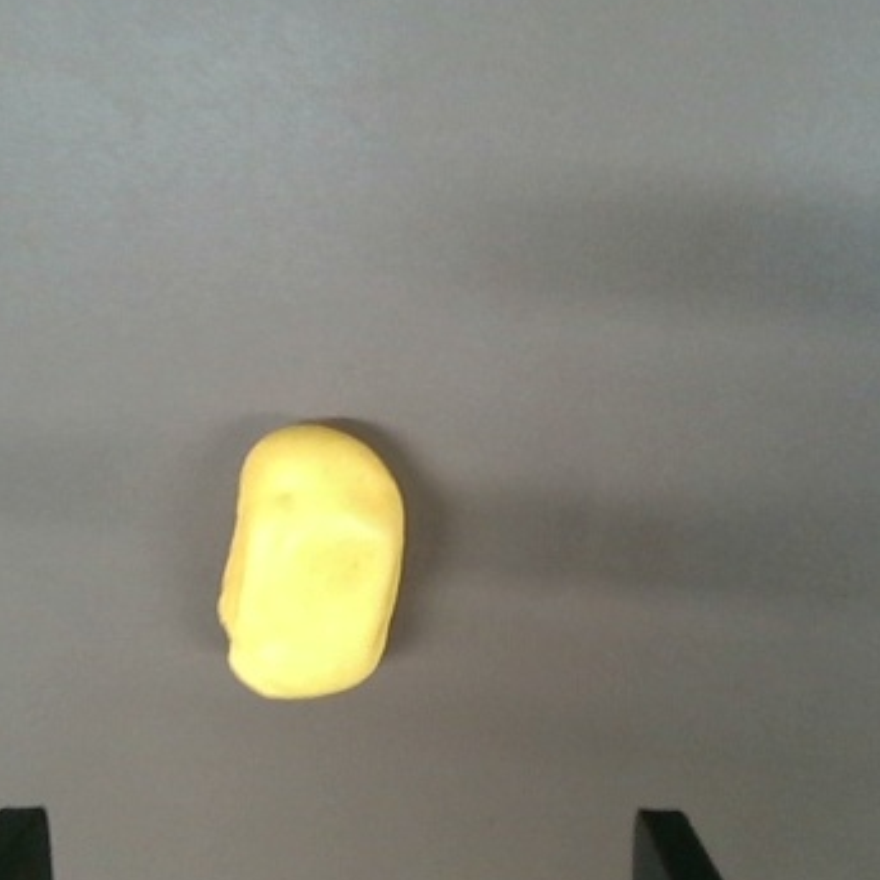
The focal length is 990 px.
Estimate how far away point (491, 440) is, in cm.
32.9
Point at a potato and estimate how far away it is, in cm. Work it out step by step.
Position in the image: (315, 564)
Opposite edges: (291, 699), (337, 430)
Apparent size = sqrt((337 - 291)**2 + (699 - 430)**2) = 273 px
True size ~ 8.7 cm
Depth = focal length * true size / apparent size = 990 * 8.7 / 273 = 31.5 cm
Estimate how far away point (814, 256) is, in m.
0.303
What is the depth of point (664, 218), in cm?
30.3
